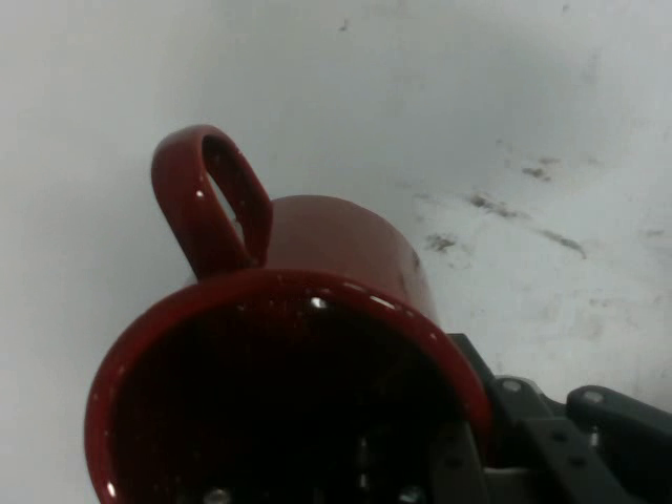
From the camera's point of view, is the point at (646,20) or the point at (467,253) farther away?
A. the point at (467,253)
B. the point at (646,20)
A
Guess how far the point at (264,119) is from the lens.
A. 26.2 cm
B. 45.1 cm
A
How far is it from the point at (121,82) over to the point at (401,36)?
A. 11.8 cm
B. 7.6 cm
A
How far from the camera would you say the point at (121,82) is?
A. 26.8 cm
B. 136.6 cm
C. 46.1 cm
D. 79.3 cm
A
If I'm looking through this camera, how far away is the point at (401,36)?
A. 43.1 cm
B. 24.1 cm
B
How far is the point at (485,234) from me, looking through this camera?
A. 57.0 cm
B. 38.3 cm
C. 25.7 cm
C
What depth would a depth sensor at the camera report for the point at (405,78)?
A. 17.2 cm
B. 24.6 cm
B
